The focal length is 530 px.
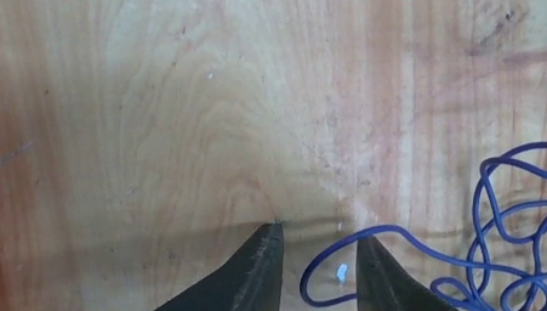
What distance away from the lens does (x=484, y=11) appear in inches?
5.85

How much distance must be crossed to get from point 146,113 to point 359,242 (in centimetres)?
6.5

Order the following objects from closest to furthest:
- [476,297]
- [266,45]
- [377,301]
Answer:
[377,301] → [266,45] → [476,297]

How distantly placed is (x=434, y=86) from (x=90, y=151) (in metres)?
0.097

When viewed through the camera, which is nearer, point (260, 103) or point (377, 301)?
point (377, 301)

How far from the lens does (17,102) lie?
0.134m

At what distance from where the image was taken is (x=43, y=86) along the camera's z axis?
0.135 meters

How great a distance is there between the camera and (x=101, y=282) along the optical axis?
0.482 ft

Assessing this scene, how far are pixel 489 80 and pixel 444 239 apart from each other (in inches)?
2.01

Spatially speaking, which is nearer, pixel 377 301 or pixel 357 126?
pixel 377 301

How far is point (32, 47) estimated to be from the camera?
0.435ft

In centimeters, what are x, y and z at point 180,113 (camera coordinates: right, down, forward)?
(-2.4, -1.1, 14.1)

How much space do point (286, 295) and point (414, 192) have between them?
0.163ft

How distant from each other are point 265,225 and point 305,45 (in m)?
0.051

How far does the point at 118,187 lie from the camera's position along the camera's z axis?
142 mm

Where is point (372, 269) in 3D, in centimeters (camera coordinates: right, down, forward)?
(2.1, 2.4, 11.1)

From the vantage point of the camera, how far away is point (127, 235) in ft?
0.477

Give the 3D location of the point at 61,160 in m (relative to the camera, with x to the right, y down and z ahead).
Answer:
(-0.054, 0.002, 0.139)

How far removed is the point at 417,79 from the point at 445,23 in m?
0.018

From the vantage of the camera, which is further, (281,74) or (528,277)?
(528,277)

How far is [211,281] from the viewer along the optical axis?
0.102m

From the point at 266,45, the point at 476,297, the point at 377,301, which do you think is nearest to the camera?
the point at 377,301

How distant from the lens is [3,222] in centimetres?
14.0
